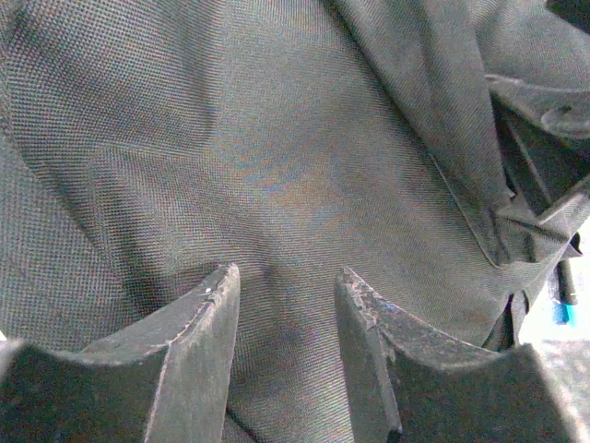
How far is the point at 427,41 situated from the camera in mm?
169

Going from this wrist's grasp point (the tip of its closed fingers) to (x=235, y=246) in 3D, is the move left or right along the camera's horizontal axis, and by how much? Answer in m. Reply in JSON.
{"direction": "left", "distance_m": 0.021}

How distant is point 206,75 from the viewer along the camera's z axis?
6.04 inches

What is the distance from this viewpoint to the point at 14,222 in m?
0.097

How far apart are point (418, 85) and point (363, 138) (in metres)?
0.034

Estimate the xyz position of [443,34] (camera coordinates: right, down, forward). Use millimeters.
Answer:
(62, -78, 166)

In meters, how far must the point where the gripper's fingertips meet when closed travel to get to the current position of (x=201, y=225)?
0.038

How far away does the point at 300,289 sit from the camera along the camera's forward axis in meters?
0.178

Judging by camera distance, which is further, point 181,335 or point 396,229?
point 396,229

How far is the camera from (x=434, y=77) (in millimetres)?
177

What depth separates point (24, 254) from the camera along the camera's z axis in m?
0.100

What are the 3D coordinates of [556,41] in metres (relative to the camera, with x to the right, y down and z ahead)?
(0.145, -0.099, 0.220)

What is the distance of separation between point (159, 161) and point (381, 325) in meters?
0.102

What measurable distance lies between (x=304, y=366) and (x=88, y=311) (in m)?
0.095

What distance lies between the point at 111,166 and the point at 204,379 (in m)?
0.080

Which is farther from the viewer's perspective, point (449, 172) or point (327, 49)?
point (449, 172)

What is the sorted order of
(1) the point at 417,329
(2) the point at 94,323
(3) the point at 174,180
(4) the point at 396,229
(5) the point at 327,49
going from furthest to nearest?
(4) the point at 396,229 → (5) the point at 327,49 → (3) the point at 174,180 → (2) the point at 94,323 → (1) the point at 417,329

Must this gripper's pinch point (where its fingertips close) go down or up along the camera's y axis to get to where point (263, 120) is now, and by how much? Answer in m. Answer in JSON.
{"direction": "up", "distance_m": 0.062}

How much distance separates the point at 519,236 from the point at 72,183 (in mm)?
217

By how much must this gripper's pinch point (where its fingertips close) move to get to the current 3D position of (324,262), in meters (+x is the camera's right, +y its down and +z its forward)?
(0.018, 0.000, 0.039)

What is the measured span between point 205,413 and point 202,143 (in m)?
0.104

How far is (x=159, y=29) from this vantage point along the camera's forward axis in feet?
0.434

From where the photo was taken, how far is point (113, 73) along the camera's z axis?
12.5cm

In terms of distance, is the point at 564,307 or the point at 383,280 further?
the point at 564,307

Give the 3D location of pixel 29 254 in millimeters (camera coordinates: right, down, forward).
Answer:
(-68, 8, 100)

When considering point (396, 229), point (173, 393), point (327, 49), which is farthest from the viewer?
point (396, 229)

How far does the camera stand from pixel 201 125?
0.157m
